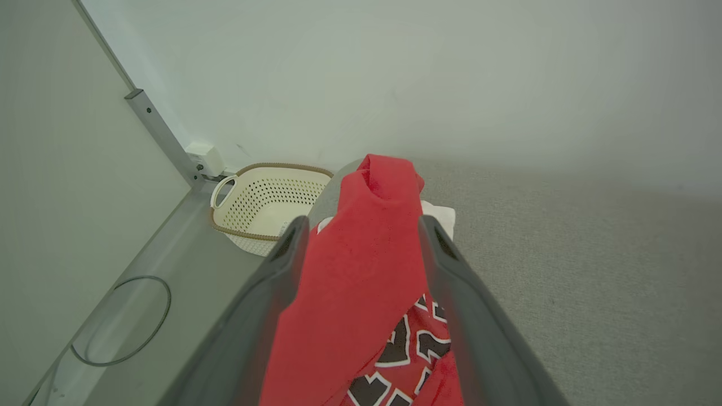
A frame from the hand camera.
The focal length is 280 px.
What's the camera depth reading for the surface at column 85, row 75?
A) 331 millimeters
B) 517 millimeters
B) 517 millimeters

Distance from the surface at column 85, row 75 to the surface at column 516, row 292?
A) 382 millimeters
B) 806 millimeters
B) 806 millimeters

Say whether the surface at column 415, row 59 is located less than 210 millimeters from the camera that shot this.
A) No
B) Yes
A) No

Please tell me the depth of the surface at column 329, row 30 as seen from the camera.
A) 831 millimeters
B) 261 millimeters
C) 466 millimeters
C) 466 millimeters

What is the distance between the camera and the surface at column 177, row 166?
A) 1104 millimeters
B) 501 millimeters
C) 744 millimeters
C) 744 millimeters

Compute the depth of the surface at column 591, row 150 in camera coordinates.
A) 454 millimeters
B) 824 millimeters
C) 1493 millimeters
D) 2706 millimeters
A) 454 millimeters

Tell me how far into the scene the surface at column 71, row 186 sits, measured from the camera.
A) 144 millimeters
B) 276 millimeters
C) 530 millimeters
C) 530 millimeters

